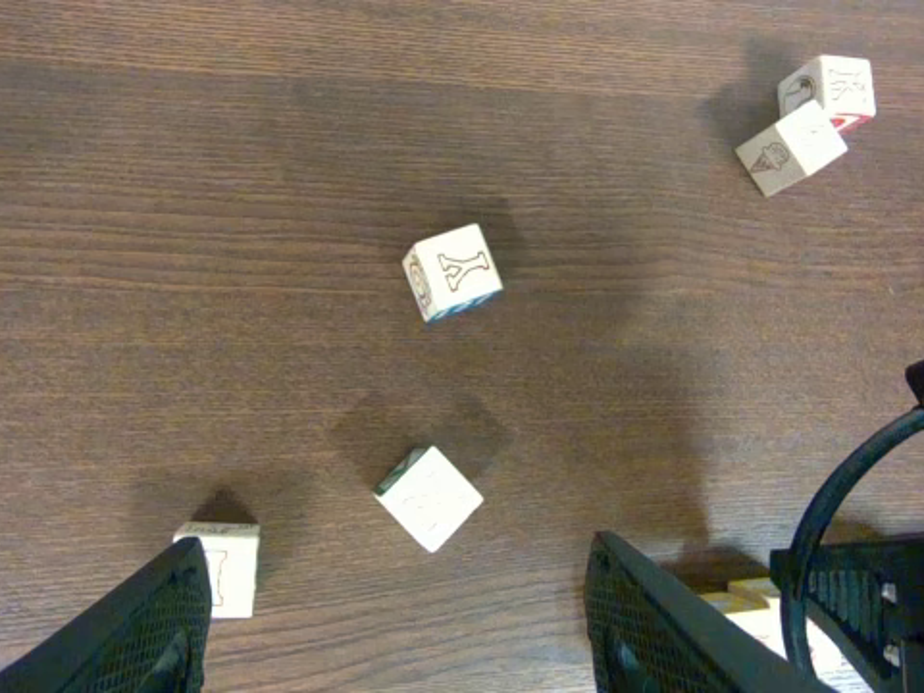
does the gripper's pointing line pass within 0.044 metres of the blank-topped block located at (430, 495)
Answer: nope
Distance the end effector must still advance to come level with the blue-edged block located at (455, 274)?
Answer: around 0.18 metres
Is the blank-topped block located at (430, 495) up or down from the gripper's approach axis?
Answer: down
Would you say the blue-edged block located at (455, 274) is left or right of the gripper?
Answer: right
